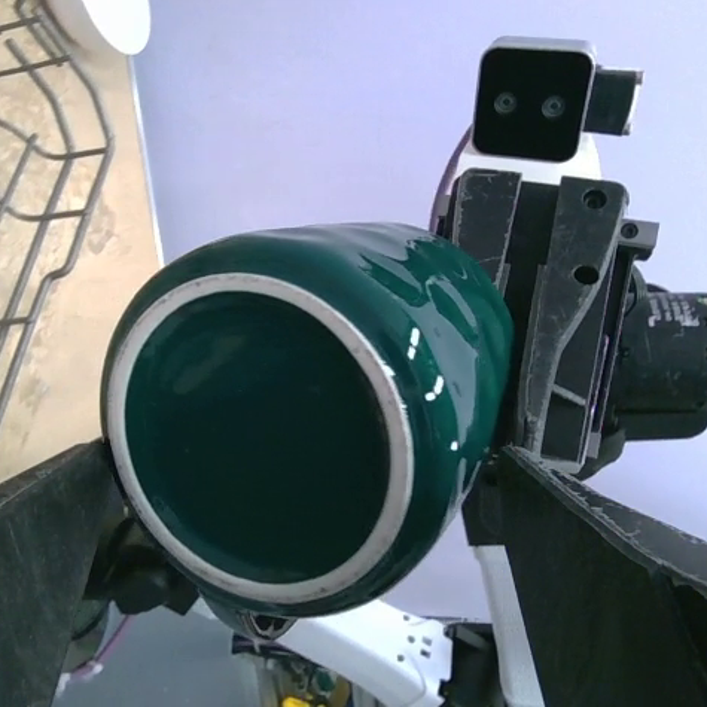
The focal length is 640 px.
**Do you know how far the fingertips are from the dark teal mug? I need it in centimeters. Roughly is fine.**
4 centimeters.

